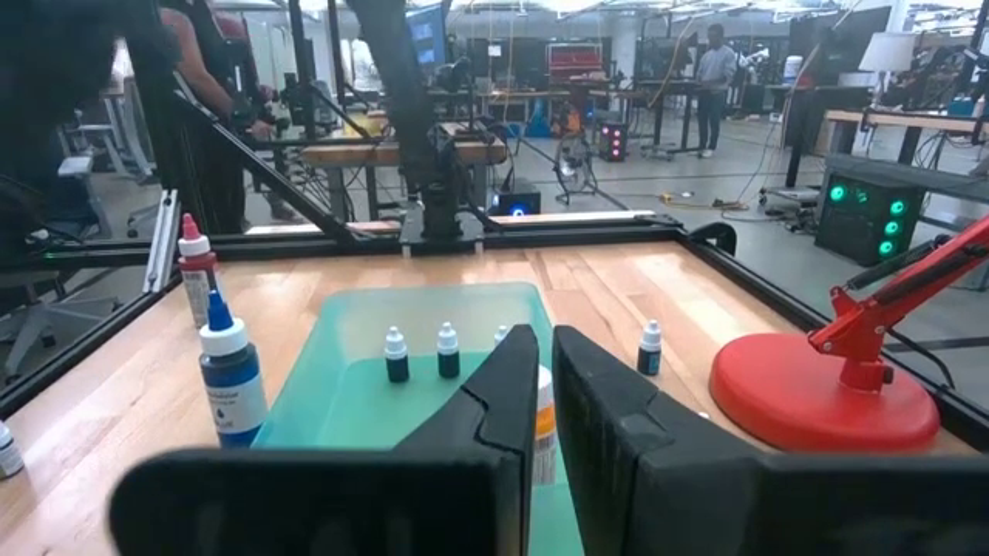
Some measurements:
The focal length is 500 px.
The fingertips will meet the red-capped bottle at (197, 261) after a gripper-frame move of 240 mm to the left, 66 mm down and 266 mm forward.
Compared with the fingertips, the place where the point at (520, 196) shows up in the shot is higher.
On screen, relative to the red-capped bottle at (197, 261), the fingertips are lower.
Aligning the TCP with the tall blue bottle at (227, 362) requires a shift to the left.
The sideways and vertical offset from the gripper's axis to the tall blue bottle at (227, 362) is 161 mm to the left and 86 mm down.
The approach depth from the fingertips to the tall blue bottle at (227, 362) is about 150 mm.
